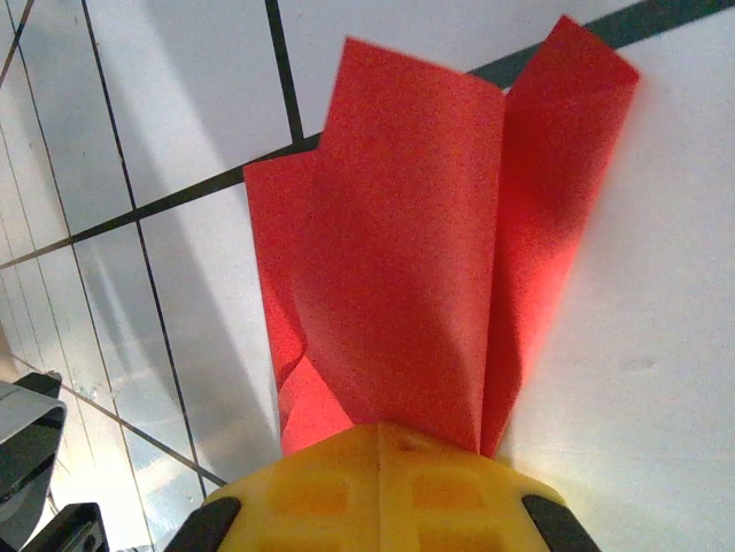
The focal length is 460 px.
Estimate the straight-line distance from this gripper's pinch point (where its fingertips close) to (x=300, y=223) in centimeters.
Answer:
4.9

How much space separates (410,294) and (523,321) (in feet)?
0.064

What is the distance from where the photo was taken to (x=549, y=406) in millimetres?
67

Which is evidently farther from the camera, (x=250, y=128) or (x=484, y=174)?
(x=250, y=128)

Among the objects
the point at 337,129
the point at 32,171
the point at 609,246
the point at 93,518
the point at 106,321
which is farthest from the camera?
the point at 32,171

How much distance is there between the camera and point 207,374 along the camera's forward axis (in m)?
0.150

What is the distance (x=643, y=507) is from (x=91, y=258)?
233 mm

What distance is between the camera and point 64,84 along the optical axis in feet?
0.612

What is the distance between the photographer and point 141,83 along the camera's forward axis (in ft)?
0.448

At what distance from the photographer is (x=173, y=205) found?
0.140 metres

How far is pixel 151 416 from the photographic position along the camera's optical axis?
0.674 feet

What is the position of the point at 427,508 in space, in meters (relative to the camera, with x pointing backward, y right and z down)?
(-0.063, 0.008, 0.032)

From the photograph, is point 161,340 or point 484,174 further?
point 161,340

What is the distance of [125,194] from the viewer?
166mm

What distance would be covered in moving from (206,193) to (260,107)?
0.035 meters

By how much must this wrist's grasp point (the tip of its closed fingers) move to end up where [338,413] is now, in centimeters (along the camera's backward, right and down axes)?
(-0.8, -0.9, -0.5)

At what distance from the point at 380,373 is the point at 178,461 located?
14.7 centimetres

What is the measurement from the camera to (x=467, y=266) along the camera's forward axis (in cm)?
6.8

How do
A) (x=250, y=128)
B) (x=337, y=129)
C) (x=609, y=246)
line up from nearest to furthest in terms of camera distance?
(x=609, y=246) → (x=337, y=129) → (x=250, y=128)

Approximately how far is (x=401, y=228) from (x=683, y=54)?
0.138ft

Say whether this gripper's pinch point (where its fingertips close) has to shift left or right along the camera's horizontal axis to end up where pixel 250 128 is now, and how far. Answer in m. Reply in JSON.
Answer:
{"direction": "left", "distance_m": 0.028}

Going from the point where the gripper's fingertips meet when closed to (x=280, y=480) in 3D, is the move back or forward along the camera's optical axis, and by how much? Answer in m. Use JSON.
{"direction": "back", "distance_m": 0.024}

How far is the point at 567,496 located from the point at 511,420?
0.044 ft

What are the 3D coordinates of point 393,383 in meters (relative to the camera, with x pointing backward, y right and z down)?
(-0.085, 0.005, 0.019)

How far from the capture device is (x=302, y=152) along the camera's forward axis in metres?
0.090

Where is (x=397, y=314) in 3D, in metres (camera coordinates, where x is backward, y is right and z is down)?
(-0.080, 0.005, 0.006)

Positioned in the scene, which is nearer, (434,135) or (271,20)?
(434,135)
